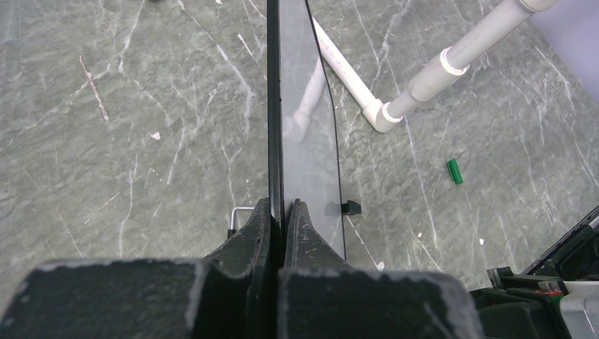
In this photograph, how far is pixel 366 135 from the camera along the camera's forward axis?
1.572 ft

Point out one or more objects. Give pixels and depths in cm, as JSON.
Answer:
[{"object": "small green cap", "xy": [455, 171], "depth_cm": 48.5}]

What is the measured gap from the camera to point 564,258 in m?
0.489

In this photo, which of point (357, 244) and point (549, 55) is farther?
point (549, 55)

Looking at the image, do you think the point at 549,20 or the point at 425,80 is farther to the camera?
the point at 549,20

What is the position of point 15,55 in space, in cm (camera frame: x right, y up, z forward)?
(-37.6, 15.4, 40.1)

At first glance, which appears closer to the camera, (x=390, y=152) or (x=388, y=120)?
(x=388, y=120)

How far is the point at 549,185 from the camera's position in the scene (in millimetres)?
529

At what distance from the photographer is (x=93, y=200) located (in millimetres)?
372

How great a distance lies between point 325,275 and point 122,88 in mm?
474

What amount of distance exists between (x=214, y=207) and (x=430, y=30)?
0.511m

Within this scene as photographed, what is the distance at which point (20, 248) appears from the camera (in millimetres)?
343

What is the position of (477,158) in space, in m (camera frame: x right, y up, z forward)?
(0.304, 0.022, 0.513)

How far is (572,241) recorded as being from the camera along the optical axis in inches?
19.75

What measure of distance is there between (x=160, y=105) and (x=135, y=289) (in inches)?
17.30

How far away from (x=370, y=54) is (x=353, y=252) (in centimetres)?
33.6

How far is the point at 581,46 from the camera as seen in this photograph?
638 millimetres

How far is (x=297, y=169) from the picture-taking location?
0.521 feet
